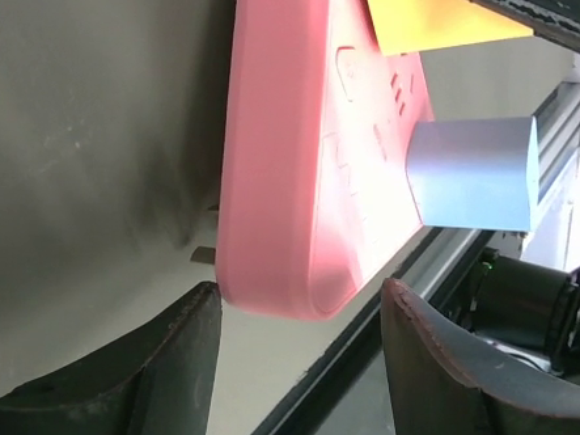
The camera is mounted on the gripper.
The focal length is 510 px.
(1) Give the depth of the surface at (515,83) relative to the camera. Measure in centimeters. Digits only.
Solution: 37.9
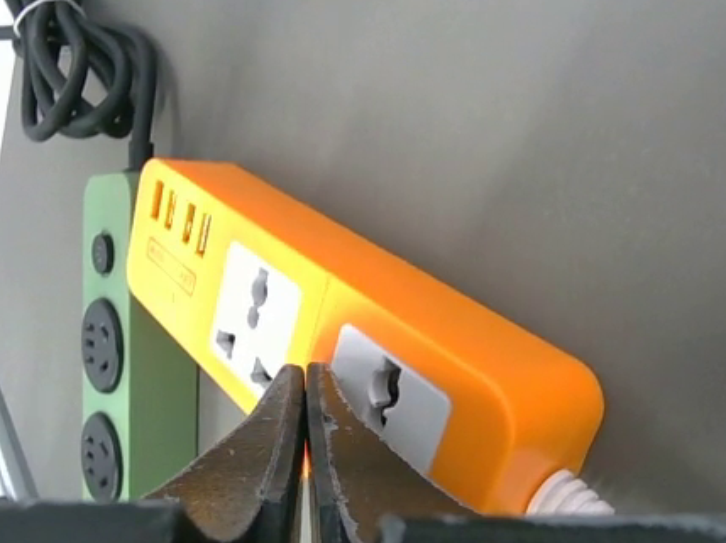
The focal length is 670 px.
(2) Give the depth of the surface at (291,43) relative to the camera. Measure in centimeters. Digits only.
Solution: 20.9
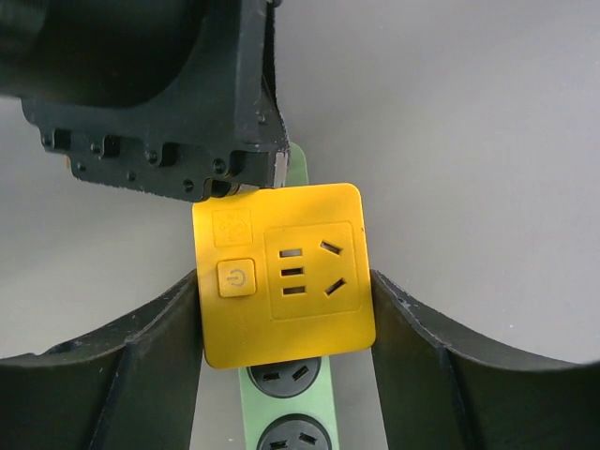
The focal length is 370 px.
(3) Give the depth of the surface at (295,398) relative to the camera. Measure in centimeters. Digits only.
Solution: 17.8
